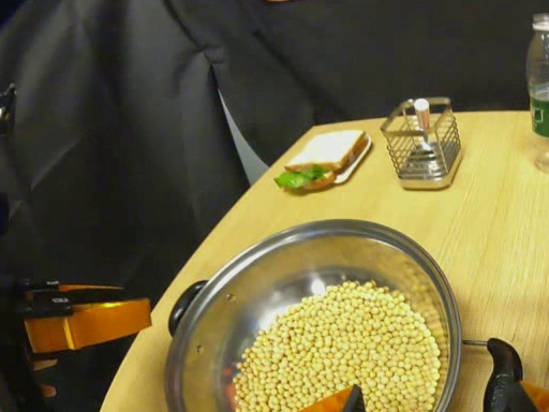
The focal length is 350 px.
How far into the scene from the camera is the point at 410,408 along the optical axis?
7.60 inches

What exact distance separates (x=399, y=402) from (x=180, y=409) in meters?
0.194

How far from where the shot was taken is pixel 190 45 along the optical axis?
0.804 meters

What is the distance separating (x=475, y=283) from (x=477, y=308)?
3.3 centimetres

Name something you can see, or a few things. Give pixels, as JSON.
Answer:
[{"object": "wire basket", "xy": [421, 141]}]

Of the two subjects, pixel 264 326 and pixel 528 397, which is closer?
pixel 528 397

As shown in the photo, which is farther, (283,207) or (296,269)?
(283,207)

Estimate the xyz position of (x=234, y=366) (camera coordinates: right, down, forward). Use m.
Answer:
(-0.053, 0.172, 0.321)

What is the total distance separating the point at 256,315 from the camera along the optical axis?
1.150 feet

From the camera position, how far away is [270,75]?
2.631 ft

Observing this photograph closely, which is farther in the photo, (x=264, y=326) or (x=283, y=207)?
(x=283, y=207)

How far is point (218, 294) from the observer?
0.352 meters

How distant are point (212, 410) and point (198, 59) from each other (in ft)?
2.785

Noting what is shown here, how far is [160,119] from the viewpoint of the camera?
0.891 m

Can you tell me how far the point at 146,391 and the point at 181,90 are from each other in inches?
29.31

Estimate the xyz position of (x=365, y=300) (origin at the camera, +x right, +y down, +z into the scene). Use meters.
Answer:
(0.079, 0.095, 0.297)

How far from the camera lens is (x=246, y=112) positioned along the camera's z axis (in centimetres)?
88.6

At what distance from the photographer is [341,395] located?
0.392 feet
